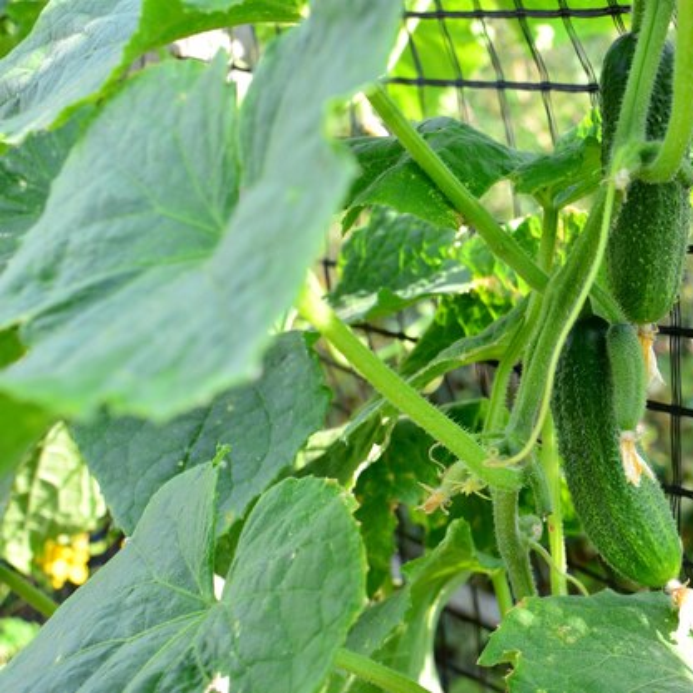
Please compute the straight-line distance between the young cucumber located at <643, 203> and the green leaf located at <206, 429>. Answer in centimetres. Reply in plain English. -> The estimated distance from the green leaf located at <206, 429> to the young cucumber located at <643, 203> is 20cm.
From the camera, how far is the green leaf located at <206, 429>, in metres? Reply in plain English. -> In camera coordinates, the green leaf located at <206, 429> has a depth of 0.76m.
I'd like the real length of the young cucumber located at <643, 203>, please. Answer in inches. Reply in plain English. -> At full length, the young cucumber located at <643, 203> measures close to 4in.
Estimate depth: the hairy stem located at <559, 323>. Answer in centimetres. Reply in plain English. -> In this image, the depth of the hairy stem located at <559, 323> is roughly 67cm.
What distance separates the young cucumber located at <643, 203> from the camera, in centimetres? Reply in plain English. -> From where the picture was taken, the young cucumber located at <643, 203> is about 68cm away.
